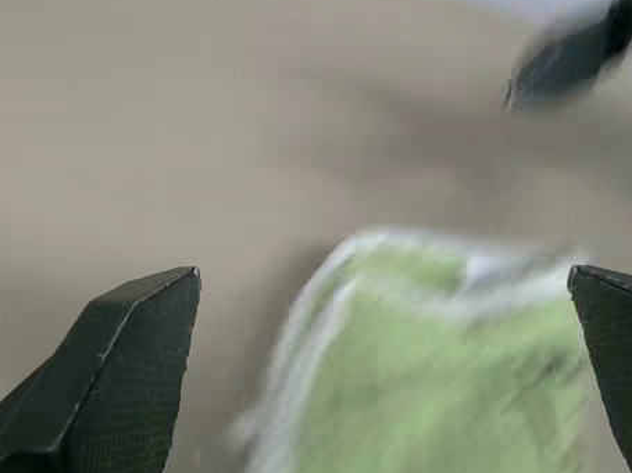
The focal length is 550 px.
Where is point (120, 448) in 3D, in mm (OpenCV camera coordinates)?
(-24, 26, 68)

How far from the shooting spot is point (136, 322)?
7.5 cm

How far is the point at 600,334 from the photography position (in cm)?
9.0

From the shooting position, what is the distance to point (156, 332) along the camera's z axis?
82 mm

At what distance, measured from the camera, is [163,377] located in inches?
3.28

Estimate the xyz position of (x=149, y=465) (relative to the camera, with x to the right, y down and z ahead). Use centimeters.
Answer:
(-2.3, 3.2, 7.6)

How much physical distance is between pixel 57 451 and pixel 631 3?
0.250 m

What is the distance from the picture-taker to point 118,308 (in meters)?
0.074

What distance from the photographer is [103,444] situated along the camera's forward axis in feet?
0.211

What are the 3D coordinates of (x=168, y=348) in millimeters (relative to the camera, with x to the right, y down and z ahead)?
(-23, 18, 87)

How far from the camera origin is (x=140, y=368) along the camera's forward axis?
0.075 m

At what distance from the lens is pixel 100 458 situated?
63mm

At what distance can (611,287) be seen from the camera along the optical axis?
85 millimetres
